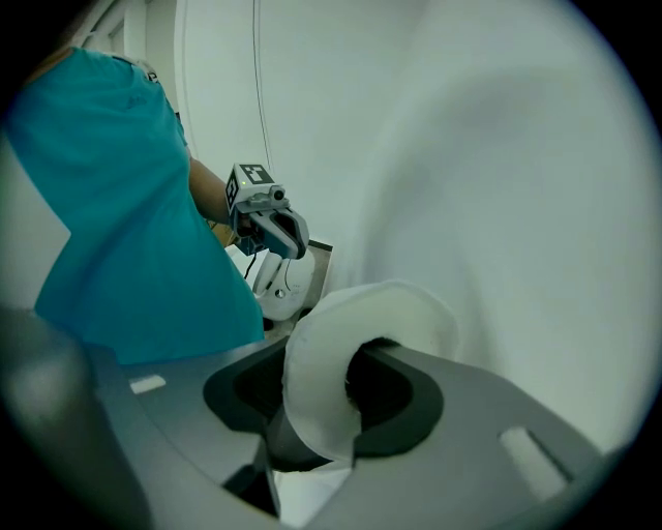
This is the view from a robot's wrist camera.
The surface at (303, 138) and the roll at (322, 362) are 109.5 cm apart.
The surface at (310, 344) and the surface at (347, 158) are 101.8 cm apart.
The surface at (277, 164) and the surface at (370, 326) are 119.9 cm apart.
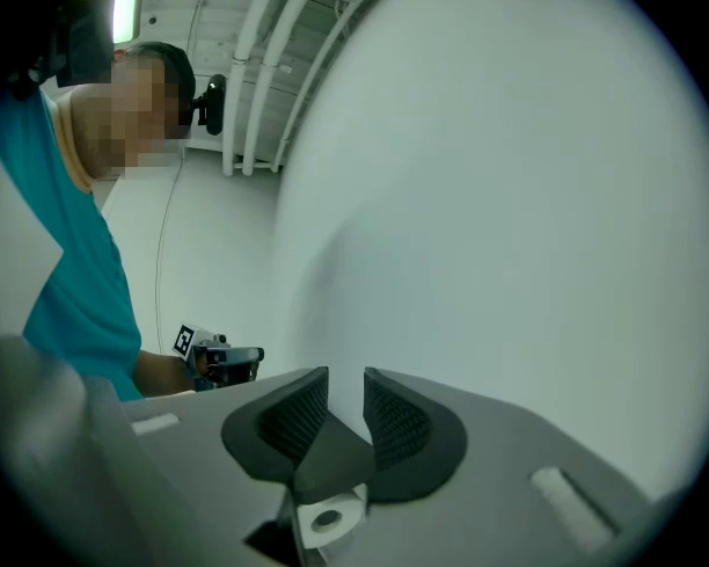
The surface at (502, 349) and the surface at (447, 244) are 8.5 cm apart.
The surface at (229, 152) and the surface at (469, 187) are 164.3 cm apart.
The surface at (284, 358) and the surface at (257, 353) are 40.1 cm apart.
